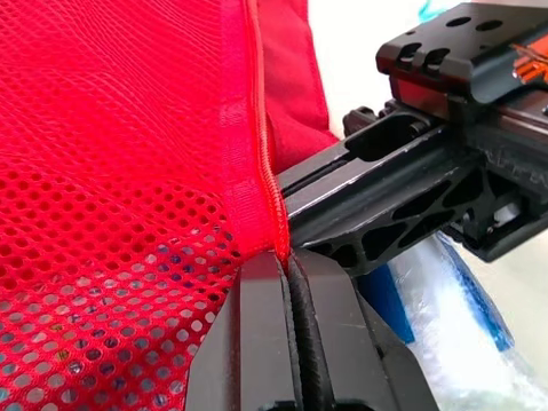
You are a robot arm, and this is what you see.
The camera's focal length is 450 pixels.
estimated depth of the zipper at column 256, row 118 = 5 in
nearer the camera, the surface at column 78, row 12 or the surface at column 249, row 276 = the surface at column 249, row 276
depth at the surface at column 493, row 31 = 4 in
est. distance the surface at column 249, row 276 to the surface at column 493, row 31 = 3 in
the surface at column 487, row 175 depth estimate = 5 in
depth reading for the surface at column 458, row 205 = 5 in
